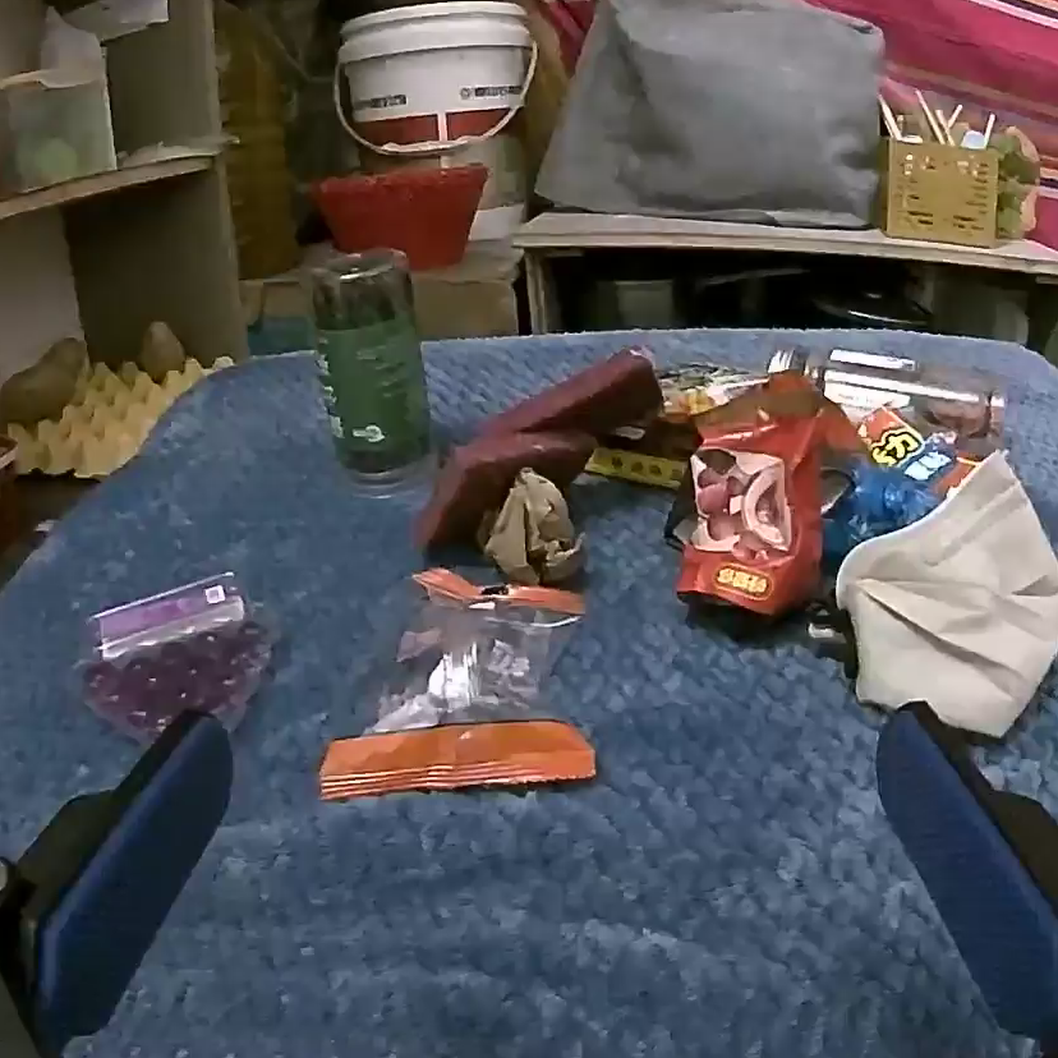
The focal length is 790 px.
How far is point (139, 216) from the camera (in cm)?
86.1
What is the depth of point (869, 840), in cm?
20.8
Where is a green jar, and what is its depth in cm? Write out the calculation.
Position in the image: (368, 346)
Opposite edges: (354, 254), (386, 481)
Size in pixels = √((386 − 354)² + (481 − 254)²) = 229 px
Physical size ≈ 12.5 cm
Depth = focal length × physical size ÷ size in pixels = 790 × 12.5 ÷ 229 = 43.1 cm
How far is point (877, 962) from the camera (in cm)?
16.9
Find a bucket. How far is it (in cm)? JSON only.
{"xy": [438, 76], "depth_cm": 101.5}
